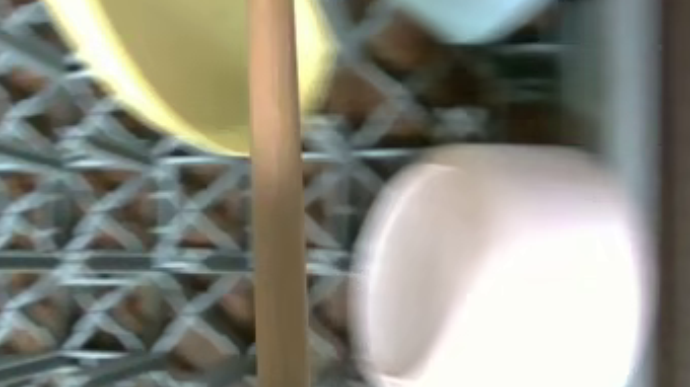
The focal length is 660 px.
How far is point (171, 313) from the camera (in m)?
0.35
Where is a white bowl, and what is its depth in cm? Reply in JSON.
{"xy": [500, 296], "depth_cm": 20.4}
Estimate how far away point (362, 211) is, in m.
0.33
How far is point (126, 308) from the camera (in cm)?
35.7
